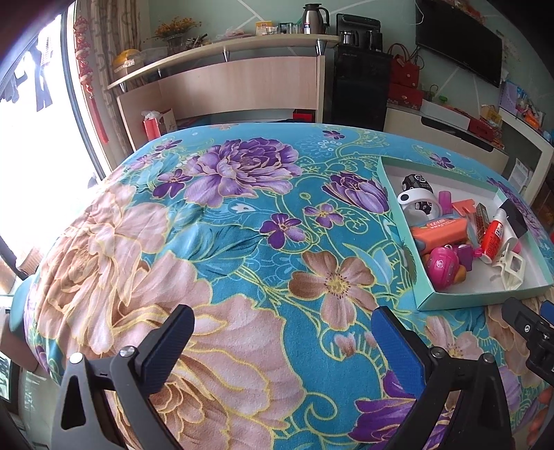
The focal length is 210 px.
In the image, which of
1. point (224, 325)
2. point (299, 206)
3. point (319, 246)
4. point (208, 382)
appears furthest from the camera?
point (299, 206)

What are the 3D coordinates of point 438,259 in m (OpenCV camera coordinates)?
(0.135, 0.013, 0.146)

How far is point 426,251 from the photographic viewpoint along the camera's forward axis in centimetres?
16.9

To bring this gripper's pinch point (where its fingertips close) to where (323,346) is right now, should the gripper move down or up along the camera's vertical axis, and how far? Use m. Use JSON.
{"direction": "down", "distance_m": 0.040}

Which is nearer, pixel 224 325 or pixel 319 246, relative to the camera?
pixel 224 325

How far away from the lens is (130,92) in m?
0.87

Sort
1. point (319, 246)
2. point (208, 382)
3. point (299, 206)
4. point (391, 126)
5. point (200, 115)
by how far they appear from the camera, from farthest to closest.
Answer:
point (200, 115) > point (391, 126) > point (299, 206) > point (319, 246) > point (208, 382)

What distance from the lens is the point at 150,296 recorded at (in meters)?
0.17

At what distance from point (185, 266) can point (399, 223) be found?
226 millimetres

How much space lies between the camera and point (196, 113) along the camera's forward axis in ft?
4.37

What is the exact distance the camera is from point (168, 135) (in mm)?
461

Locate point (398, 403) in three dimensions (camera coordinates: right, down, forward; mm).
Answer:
(85, 115, 103)

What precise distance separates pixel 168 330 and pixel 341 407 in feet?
0.39

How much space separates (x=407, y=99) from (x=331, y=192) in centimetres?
148.2

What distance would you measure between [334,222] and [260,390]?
0.18 meters

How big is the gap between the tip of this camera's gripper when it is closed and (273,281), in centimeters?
4.7

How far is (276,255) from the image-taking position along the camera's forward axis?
19.6cm

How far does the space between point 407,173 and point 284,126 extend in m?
0.28

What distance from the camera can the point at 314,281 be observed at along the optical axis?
17.8 centimetres

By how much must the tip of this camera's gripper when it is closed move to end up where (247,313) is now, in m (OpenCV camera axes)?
(-0.026, 0.020, 0.028)

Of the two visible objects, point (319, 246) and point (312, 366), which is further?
point (319, 246)

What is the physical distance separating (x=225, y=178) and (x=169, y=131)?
1269mm

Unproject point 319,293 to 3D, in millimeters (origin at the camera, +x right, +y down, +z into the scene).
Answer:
(31, 40, 171)

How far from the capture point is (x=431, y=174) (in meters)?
0.28

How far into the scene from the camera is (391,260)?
18.9 centimetres

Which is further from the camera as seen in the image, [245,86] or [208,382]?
[245,86]

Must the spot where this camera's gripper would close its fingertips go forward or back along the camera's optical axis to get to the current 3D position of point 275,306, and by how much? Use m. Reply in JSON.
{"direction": "forward", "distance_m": 0.032}
